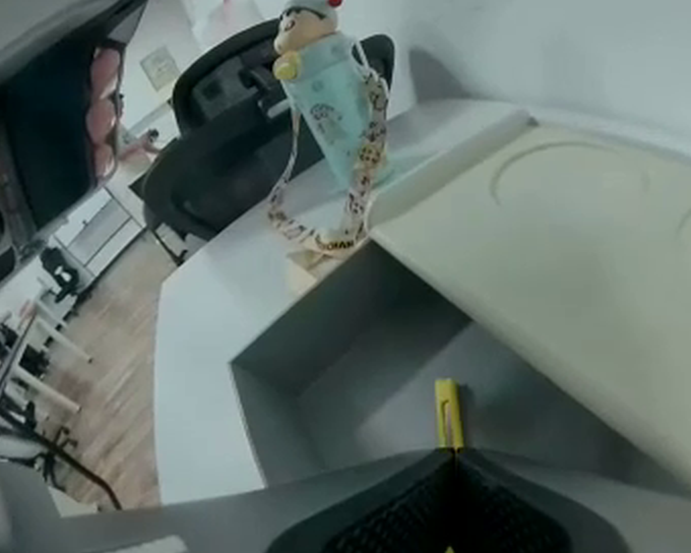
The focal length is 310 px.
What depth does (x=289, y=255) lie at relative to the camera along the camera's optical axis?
306 mm

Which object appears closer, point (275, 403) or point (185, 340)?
point (275, 403)

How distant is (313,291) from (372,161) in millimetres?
206

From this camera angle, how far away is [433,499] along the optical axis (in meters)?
0.081

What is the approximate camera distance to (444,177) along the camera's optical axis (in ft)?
0.539

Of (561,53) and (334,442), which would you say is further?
(561,53)

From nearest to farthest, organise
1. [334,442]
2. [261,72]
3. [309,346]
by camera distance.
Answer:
1. [334,442]
2. [309,346]
3. [261,72]

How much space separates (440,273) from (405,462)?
0.247ft

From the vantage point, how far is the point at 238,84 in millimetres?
498

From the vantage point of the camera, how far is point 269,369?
0.186 meters

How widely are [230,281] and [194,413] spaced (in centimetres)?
16.9

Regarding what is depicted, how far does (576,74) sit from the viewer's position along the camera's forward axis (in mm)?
270

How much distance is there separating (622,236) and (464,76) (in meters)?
0.507

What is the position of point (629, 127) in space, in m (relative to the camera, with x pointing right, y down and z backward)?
(0.307, -0.186, -0.233)

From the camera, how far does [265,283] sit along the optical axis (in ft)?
1.122

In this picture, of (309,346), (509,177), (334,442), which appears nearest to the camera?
(509,177)

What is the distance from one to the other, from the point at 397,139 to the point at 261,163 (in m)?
0.226

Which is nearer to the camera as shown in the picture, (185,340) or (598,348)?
(598,348)

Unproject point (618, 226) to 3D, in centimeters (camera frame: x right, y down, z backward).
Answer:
(10.8, -2.3, -9.1)

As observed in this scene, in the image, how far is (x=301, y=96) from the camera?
0.309 metres

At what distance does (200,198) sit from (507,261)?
0.515m

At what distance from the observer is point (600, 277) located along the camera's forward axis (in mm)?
83

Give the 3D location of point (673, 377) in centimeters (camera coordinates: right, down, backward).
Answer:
(9.0, 2.9, -5.0)
